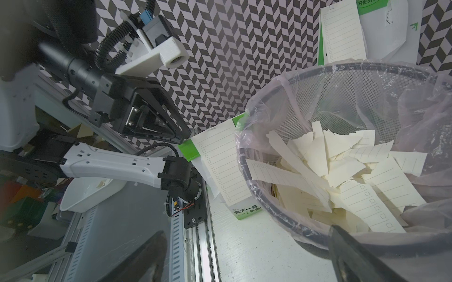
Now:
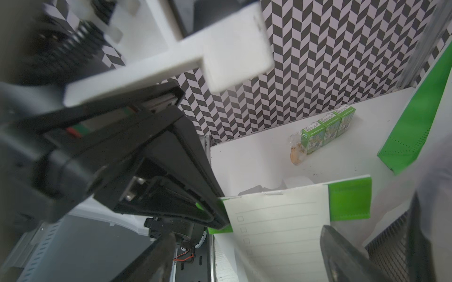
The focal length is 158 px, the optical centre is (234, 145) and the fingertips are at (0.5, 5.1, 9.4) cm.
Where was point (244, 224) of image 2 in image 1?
[203, 147]
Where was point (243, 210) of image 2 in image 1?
[201, 140]
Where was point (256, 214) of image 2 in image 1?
[207, 141]
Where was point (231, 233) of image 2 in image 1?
[199, 156]
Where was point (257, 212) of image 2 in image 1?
[207, 140]
